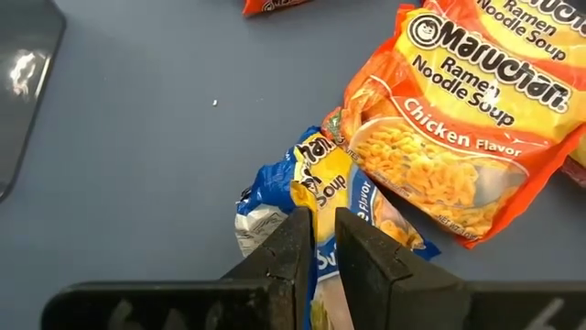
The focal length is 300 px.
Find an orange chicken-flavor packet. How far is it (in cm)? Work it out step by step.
Location: (462, 137)
Edge pixels: (367, 62), (545, 183)
Apparent span = √((545 - 367)² + (183 - 62)²) = 215 px
True span ≈ 13.2 cm
Depth = focal length · true span / apparent span = 300 · 13.2 / 215 = 18.4 cm
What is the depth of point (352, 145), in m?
0.19
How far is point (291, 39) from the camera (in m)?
0.25
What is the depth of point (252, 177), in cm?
21.1
